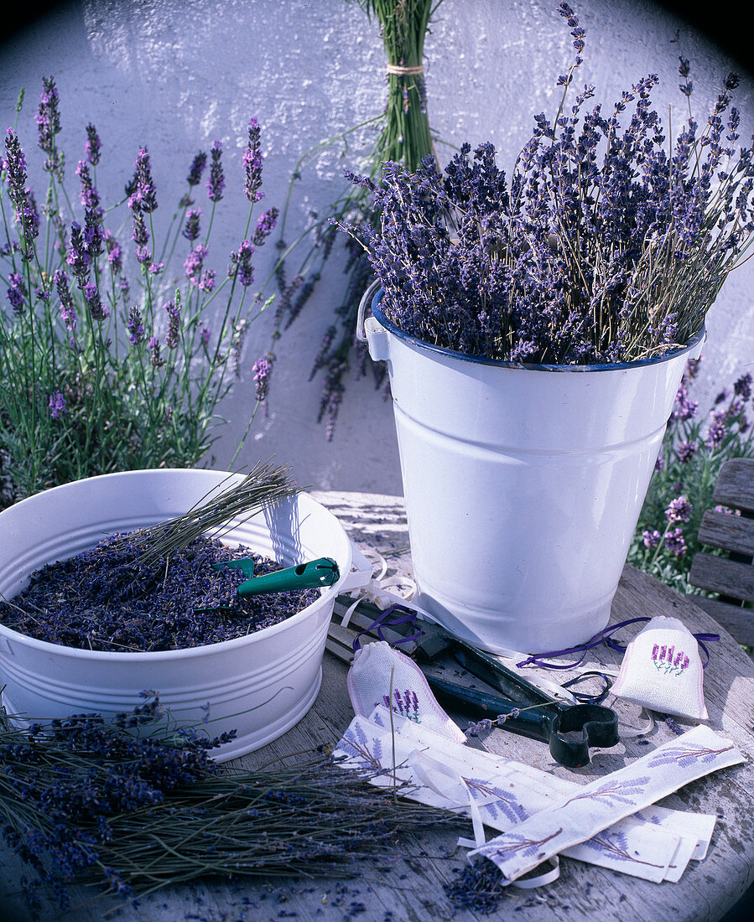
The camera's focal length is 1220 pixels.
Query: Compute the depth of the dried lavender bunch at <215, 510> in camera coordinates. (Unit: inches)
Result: about 43.3 inches
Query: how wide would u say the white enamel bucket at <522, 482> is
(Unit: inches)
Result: about 9.8 inches
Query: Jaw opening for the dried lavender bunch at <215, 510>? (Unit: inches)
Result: about 1.3 inches
